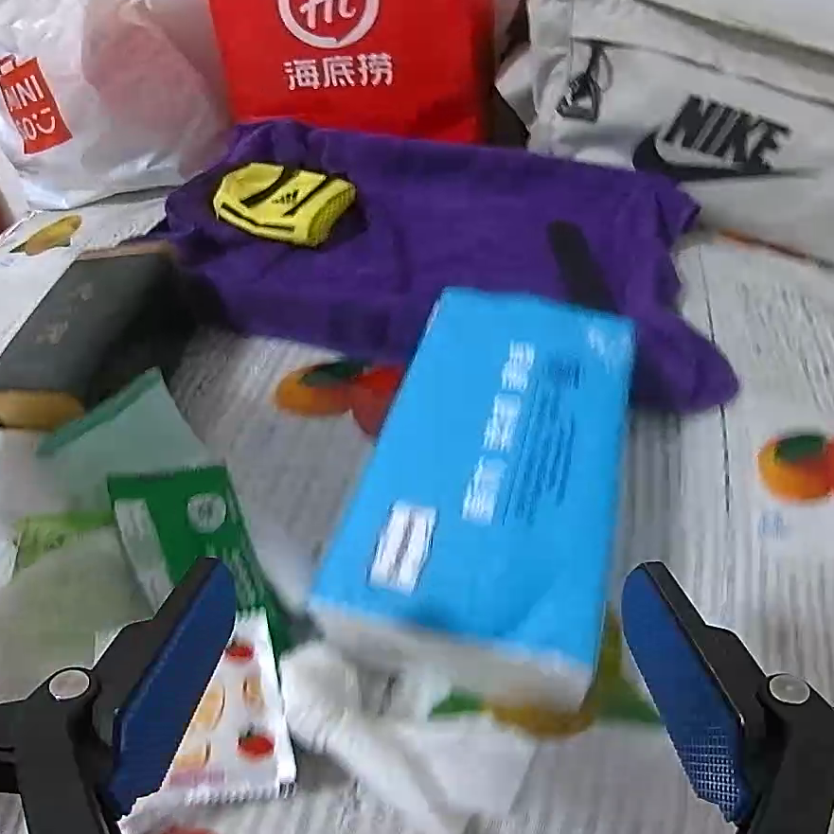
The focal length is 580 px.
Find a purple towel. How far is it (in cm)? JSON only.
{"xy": [445, 261], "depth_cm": 36.4}
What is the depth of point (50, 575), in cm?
17.7
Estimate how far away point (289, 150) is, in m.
0.45
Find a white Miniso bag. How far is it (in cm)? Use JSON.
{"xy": [68, 51], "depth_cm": 34.4}
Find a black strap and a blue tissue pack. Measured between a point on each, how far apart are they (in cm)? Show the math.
Black strap: pixel (583, 266), depth ≈ 35.3 cm
Blue tissue pack: pixel (484, 479), depth ≈ 18.5 cm
Difference across the image ≈ 13.9 cm
Depth difference = 35.3 − 18.5 = 16.8 cm
Total distance = √(difference across the image² + depth difference²) = √(13.9² + 16.8²) = 21.8 cm
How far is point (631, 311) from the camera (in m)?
0.28
